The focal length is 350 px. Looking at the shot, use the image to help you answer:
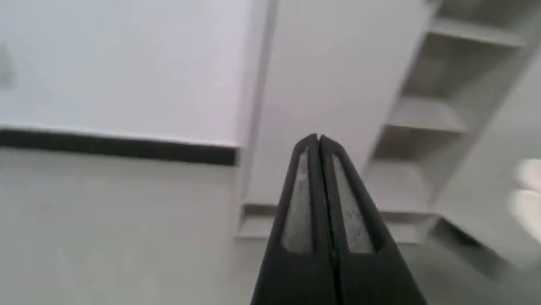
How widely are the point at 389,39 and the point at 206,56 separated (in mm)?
399

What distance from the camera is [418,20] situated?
463mm

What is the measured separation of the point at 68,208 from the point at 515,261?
94.6 cm

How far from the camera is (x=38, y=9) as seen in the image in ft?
2.169

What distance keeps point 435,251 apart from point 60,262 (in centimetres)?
84.7

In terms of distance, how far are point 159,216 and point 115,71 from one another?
12.82 inches

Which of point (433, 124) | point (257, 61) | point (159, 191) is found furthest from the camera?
point (159, 191)

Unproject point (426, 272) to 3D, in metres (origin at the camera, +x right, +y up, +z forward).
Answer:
(0.374, -0.289, 0.804)

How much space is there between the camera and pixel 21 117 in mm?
804

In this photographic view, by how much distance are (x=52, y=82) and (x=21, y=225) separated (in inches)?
11.91

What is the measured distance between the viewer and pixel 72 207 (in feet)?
2.545

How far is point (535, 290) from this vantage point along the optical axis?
2.705ft

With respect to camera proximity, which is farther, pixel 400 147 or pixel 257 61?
pixel 400 147

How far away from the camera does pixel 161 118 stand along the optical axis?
0.833 m

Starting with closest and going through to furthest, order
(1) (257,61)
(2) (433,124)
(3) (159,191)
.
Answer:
(1) (257,61)
(2) (433,124)
(3) (159,191)

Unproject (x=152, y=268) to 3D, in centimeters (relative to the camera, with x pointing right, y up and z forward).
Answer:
(-23.7, -23.5, 70.9)

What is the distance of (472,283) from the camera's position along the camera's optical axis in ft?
2.643

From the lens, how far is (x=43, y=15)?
26.31 inches

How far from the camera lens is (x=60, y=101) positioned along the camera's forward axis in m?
0.785

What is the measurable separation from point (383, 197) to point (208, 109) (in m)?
0.453

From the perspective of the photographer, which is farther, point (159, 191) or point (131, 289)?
point (159, 191)

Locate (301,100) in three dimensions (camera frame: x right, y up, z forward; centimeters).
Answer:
(4.7, 8.0, 53.3)

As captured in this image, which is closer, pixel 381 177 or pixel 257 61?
pixel 257 61
